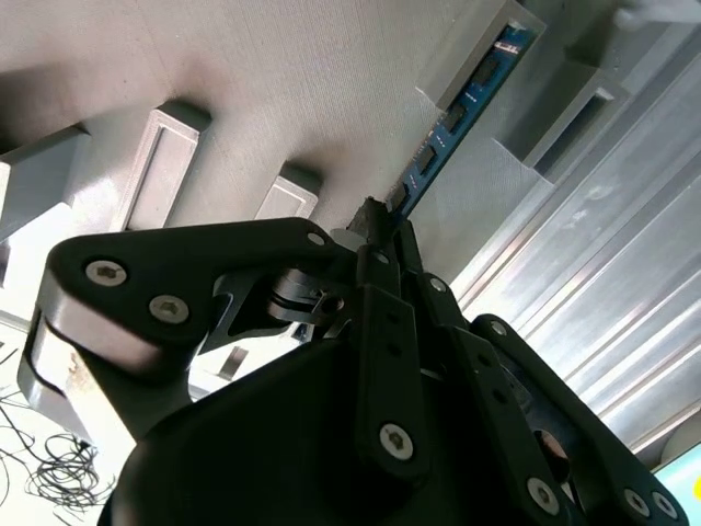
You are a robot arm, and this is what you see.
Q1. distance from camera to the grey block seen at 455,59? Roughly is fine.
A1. Relative to the camera, the grey block seen at 455,59 sits at a depth of 5 in.

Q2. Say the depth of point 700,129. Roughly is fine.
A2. Looking through the camera, point 700,129 is about 7 in away.

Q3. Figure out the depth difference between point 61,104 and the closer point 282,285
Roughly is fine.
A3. Taking point 282,285 as the reference, point 61,104 is farther away by 2 in.

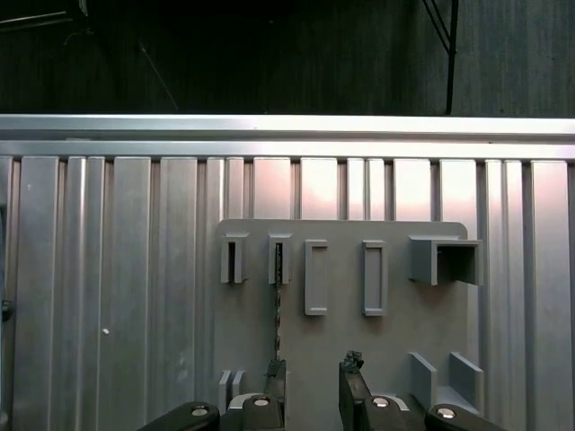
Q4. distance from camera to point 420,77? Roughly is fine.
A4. Relative to the camera, point 420,77 sits at a depth of 45 in.

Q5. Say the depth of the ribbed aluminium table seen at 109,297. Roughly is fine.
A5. Looking through the camera, the ribbed aluminium table seen at 109,297 is about 12 in away.

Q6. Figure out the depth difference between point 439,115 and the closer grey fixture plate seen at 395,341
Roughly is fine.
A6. Taking the grey fixture plate seen at 395,341 as the reference, point 439,115 is farther away by 33 in.

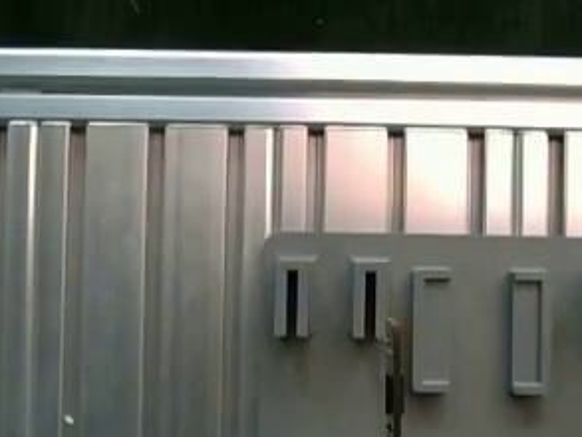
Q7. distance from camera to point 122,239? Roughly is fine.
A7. Relative to the camera, point 122,239 sits at a depth of 16 in.

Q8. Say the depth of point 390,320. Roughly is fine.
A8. Looking through the camera, point 390,320 is about 14 in away.

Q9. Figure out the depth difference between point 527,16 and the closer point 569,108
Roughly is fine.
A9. Taking point 569,108 as the reference, point 527,16 is farther away by 33 in.

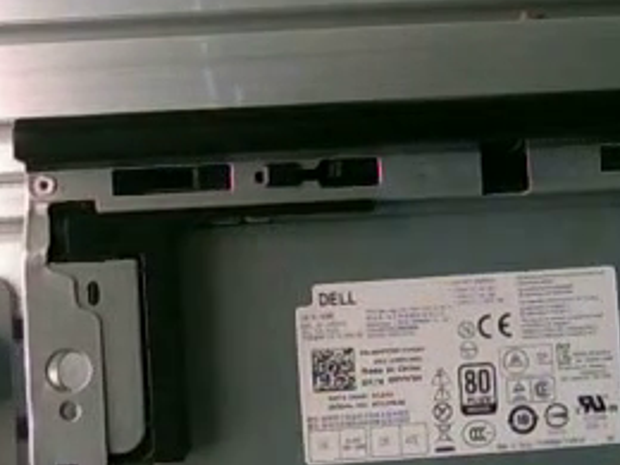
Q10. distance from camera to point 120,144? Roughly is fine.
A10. Relative to the camera, point 120,144 sits at a depth of 8 in.

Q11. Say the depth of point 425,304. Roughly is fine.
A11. Looking through the camera, point 425,304 is about 9 in away.

